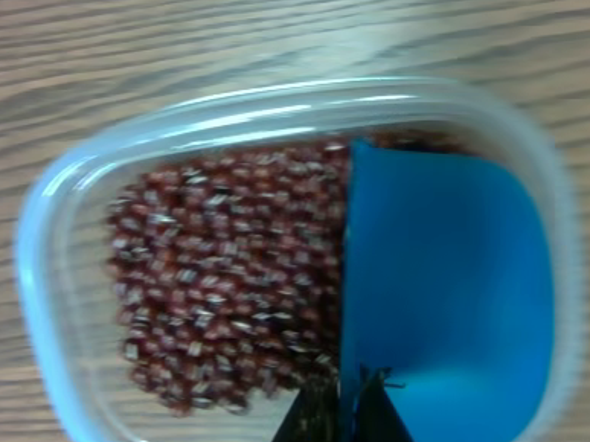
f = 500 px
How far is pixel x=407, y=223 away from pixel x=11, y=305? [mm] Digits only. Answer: 190
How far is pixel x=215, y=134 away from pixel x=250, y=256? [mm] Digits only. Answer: 62
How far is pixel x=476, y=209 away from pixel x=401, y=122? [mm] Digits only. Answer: 73
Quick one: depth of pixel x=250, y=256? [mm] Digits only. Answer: 172
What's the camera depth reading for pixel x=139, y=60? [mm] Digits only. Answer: 208
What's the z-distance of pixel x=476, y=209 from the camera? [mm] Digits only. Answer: 135
